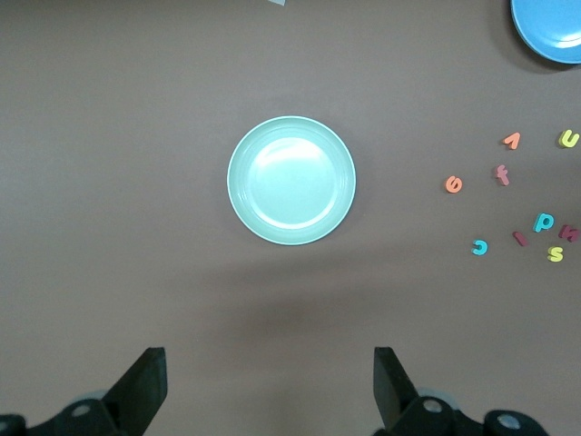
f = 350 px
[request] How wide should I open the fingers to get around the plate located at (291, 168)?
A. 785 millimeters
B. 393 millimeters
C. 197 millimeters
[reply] C. 197 millimeters
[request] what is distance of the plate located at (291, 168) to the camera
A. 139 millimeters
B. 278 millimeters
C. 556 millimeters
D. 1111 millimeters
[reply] C. 556 millimeters
